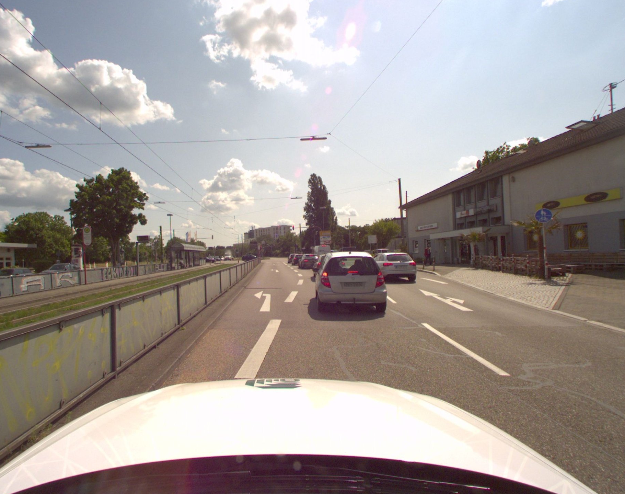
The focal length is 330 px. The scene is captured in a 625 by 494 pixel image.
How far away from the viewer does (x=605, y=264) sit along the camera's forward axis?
17.1 meters

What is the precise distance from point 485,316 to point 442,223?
93.2ft

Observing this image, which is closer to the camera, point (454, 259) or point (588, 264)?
point (588, 264)

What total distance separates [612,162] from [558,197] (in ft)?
11.0

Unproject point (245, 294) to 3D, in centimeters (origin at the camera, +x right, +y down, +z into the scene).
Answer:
(-266, 180, 1247)

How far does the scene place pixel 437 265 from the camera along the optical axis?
2967 centimetres

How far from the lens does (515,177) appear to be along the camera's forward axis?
2524 centimetres

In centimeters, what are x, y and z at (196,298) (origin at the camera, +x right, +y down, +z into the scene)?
(-283, 123, 769)

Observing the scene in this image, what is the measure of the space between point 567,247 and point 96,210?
42.1 meters

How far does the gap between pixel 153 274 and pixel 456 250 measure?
1100 inches

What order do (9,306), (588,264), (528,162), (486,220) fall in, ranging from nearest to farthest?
(9,306) → (588,264) → (528,162) → (486,220)

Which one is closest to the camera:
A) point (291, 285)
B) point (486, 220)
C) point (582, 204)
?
point (291, 285)

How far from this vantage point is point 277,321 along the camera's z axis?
24.5 ft

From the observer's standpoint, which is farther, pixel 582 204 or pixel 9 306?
pixel 582 204

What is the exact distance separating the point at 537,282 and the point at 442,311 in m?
7.93

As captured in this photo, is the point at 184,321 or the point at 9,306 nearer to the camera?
the point at 184,321

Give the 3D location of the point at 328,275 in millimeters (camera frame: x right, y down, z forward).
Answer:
(312, 701, 8402)

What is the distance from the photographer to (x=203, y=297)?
836 cm

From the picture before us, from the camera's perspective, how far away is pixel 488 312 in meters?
8.88

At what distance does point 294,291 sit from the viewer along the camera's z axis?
13.4 m

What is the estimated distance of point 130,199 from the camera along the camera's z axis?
132 feet

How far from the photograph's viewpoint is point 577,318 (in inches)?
324

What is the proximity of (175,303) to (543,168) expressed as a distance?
24.6m
